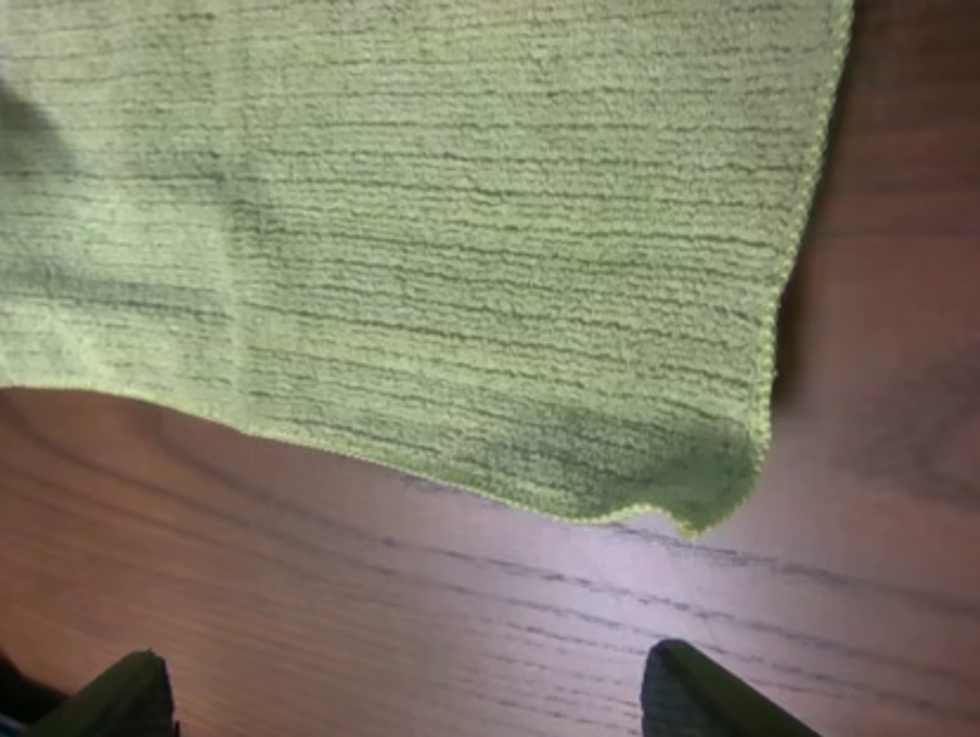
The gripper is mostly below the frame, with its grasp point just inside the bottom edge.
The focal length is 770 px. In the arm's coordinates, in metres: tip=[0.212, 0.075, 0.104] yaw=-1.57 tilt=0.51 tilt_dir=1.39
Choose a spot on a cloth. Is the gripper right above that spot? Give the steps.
Cloth: at (391, 228)
Going straight down, the gripper lands at: (623, 427)
Gap right in the image ~ -0.068 m
Gap up in the image ~ 0.045 m
Image right, in the arm's axes = (cos(yaw), sin(yaw)) = (cos(-1.57), sin(-1.57)) = (0.001, -1.000)
Image up, in the arm's axes = (-sin(yaw), cos(yaw)) = (1.000, 0.001)
Move = gap right * image right + gap up * image up = -0.068 * (0.001, -1.000) + 0.045 * (1.000, 0.001) = (0.045, 0.068) m
New position = tip + move = (0.212, 0.075) + (0.045, 0.068) = (0.257, 0.143) m
Length of the move = sqrt(0.045**2 + 0.068**2) = 0.082 m
Lined up (within 0.02 m)? 0.082 >= 0.02, so no
